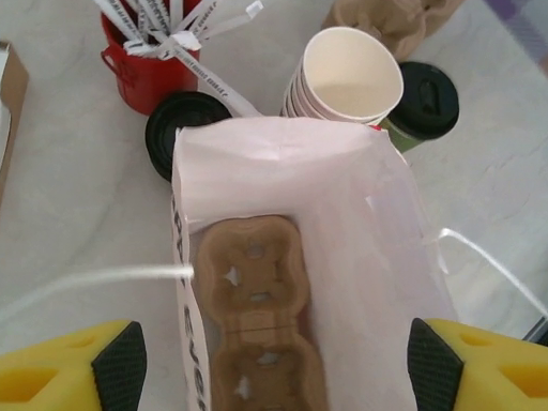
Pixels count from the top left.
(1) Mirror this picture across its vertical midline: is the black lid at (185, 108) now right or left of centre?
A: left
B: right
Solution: B
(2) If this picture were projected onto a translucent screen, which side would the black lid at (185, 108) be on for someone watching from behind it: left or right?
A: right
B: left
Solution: A
